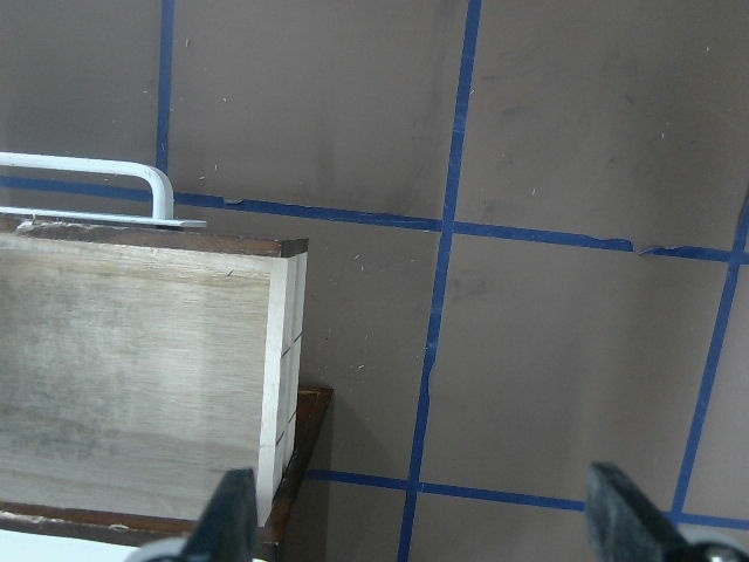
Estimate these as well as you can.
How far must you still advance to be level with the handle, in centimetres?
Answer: That'd be 15.4 centimeters.
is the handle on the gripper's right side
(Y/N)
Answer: N
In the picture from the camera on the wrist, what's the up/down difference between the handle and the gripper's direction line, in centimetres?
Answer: Around 9.7 centimeters up, I think.
